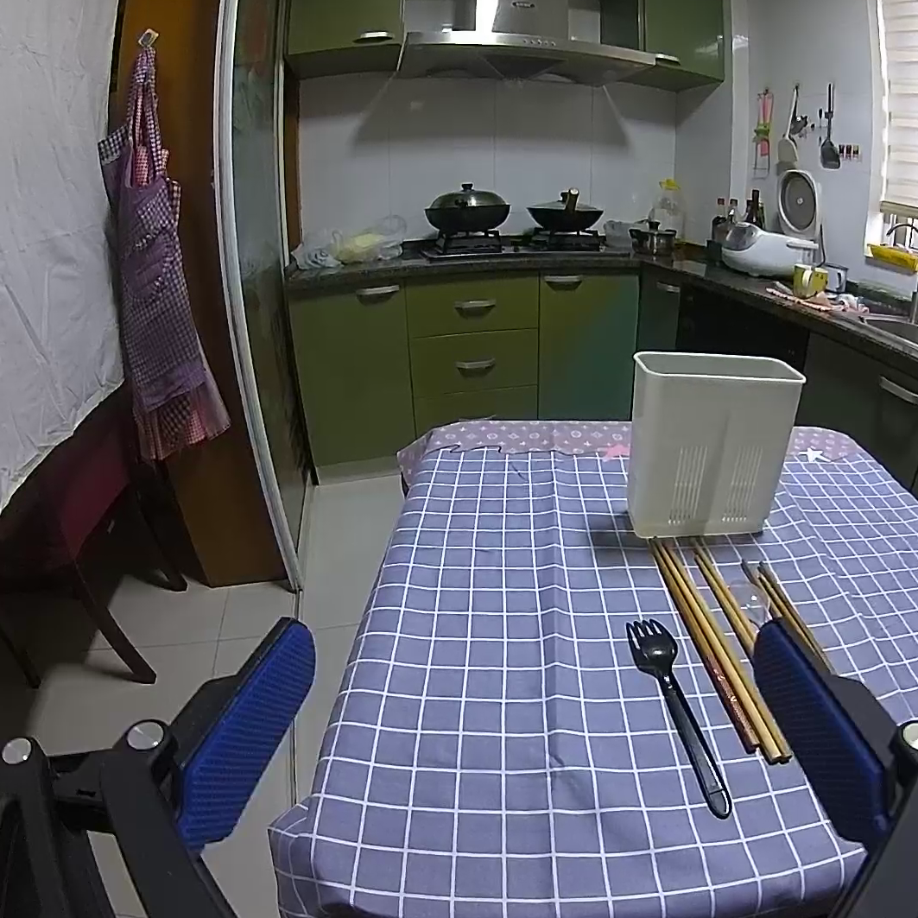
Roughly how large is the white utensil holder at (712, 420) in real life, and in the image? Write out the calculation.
Physical size ≈ 16.7 cm
Opposite edges: (710, 534), (720, 354)
Apparent size = √((720 − 710)² + (534 − 354)²) = 180 px
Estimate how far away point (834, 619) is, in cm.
37.8
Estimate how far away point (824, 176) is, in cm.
150.8
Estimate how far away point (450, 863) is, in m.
0.224
